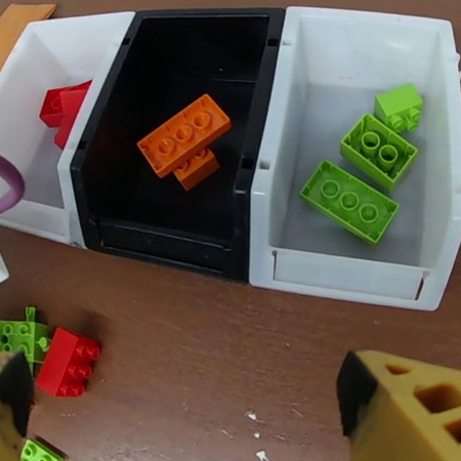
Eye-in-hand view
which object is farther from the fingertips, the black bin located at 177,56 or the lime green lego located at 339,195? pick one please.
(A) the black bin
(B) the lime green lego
(A)
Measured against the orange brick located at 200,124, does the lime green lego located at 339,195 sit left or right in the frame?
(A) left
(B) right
(B)
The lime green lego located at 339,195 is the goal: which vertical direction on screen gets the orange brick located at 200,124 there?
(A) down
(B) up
(A)
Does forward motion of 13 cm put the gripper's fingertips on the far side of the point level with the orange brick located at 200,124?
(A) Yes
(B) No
(B)
